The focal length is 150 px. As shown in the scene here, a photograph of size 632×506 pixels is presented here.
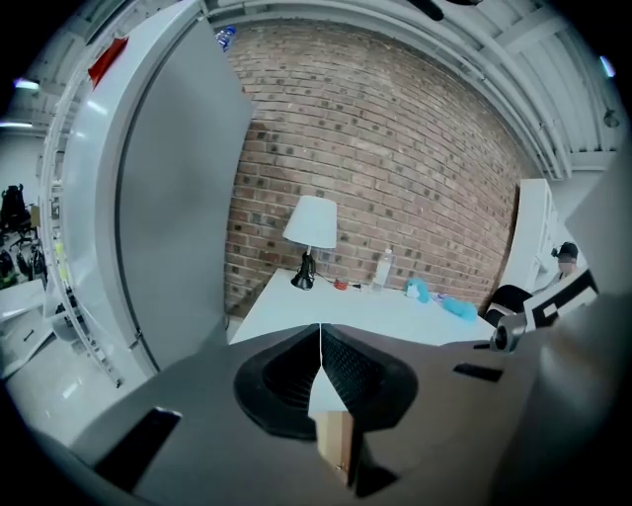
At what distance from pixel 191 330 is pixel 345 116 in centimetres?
117.9

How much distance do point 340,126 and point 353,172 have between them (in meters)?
0.25

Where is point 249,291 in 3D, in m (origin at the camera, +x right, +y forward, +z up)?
(-0.380, 0.783, -0.234)

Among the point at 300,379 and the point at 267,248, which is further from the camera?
the point at 267,248

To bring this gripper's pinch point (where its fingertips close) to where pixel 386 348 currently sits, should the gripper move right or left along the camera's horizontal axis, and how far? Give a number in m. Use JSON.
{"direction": "right", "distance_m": 0.027}

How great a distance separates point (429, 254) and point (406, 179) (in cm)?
45.3

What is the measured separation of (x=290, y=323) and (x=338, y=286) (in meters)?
0.33

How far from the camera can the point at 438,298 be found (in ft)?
2.44

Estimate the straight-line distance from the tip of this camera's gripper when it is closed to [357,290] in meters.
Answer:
0.65

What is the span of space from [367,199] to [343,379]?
738 mm

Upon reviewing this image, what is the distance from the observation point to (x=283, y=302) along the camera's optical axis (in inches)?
19.05

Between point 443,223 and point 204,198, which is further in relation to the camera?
point 443,223

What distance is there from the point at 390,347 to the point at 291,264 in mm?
712

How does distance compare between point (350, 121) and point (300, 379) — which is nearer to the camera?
point (300, 379)

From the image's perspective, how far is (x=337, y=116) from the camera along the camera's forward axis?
59.2 cm

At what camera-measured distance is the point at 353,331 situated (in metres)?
0.09

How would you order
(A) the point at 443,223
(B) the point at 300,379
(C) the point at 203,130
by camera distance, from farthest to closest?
(A) the point at 443,223 > (C) the point at 203,130 > (B) the point at 300,379

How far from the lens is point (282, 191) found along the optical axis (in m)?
0.68

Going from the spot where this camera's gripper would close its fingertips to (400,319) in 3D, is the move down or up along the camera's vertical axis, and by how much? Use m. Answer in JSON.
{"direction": "down", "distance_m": 0.224}

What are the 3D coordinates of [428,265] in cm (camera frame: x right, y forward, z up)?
(67.2, 78.1, -9.6)

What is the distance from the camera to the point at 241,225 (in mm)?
704

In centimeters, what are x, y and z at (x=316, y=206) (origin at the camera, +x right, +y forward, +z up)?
(-0.1, 51.4, 15.3)

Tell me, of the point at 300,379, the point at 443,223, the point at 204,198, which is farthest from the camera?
the point at 443,223

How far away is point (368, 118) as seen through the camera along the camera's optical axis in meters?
0.59

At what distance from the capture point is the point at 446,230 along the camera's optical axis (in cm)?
73.5

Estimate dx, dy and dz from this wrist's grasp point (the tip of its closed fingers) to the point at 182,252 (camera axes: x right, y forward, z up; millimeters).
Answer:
(-428, 263, 44)

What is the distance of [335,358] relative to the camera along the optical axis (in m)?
0.09
